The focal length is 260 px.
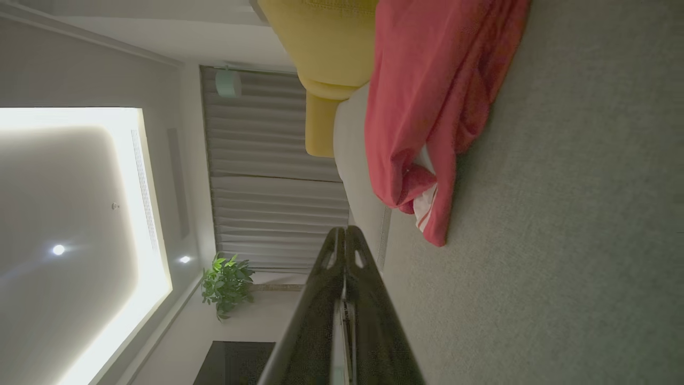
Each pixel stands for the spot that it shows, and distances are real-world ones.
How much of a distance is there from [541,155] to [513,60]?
0.233 ft

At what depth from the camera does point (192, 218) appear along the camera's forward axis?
12.770 feet

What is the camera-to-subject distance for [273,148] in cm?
380.2

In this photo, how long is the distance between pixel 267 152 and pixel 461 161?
12.720 ft

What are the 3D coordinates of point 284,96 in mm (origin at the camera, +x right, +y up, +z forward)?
(-790, 1602, 3580)

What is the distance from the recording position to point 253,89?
3.523 meters

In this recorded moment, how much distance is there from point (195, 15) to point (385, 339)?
6.922 feet

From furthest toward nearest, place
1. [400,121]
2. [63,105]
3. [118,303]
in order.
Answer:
1. [118,303]
2. [63,105]
3. [400,121]

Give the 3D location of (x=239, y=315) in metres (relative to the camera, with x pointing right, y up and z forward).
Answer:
(-1.359, -1.335, 3.444)

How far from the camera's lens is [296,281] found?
13.574ft

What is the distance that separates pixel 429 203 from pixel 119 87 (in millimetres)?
3247

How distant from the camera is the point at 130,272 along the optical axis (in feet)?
8.386

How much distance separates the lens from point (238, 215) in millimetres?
4087

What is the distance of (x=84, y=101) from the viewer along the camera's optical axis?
2013mm

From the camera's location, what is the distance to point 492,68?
175mm

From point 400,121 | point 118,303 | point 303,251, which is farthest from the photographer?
point 303,251

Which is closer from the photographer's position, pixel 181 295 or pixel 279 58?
pixel 279 58

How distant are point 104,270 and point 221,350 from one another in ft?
4.523

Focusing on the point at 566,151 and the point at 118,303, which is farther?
the point at 118,303

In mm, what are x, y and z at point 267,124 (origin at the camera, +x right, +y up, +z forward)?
(-1045, 1249, 3687)

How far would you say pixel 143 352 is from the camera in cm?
274.1

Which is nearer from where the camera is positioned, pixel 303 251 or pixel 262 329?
pixel 262 329

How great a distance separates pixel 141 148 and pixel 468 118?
325.7cm
